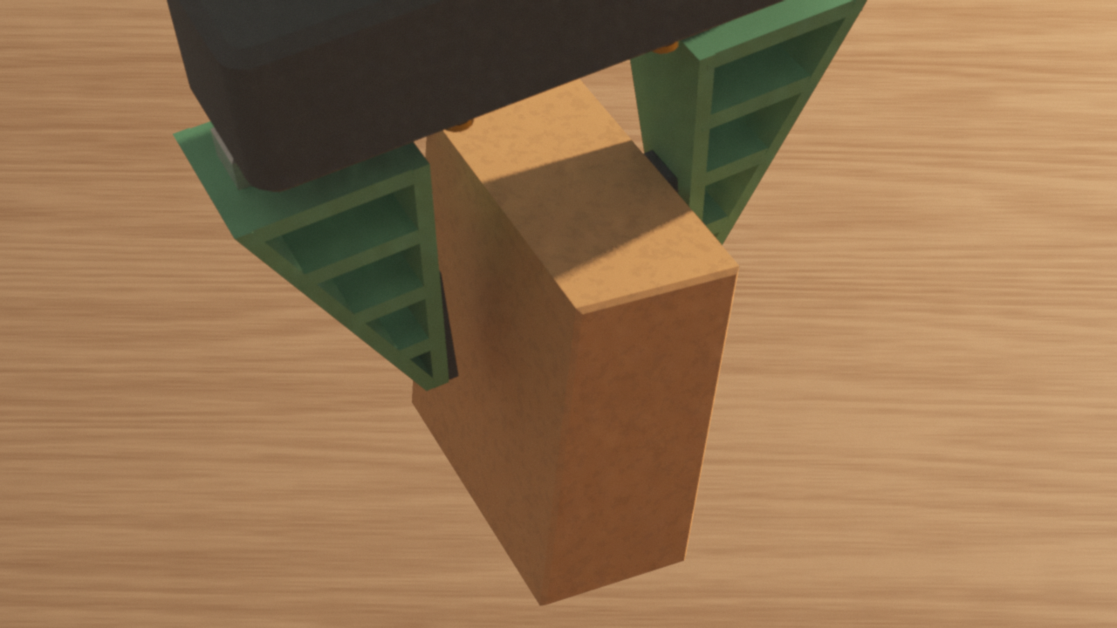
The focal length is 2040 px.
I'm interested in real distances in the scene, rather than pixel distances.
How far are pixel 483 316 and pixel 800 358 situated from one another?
0.224 meters

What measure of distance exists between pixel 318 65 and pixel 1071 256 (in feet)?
1.159

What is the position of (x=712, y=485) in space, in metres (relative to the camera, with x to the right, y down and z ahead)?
(0.040, 0.044, 0.529)

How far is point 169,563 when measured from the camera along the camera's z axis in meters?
0.514

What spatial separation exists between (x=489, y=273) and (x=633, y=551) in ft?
0.185

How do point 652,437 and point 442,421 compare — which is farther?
point 442,421

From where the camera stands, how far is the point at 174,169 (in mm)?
598

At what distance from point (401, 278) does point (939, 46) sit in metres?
0.350

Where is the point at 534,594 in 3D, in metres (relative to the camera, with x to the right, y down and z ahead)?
(-0.004, 0.049, 0.355)

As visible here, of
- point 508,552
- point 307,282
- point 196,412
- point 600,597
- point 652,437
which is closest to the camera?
point 307,282

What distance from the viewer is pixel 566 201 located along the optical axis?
1.085 ft

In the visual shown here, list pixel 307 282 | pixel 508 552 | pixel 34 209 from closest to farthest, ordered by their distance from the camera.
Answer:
pixel 307 282, pixel 508 552, pixel 34 209

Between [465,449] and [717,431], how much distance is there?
181 mm

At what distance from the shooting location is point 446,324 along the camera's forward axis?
0.334m

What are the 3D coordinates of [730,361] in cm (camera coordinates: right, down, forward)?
(4.7, 1.3, 55.5)

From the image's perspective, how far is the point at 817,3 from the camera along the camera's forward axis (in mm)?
318

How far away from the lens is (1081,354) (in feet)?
1.828

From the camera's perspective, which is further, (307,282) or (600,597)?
(600,597)

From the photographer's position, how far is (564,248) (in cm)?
32.1

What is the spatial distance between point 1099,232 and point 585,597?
19.1 centimetres

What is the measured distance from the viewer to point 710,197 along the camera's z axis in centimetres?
35.0

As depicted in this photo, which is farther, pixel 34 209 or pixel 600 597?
pixel 34 209

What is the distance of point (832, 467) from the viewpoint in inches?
21.00
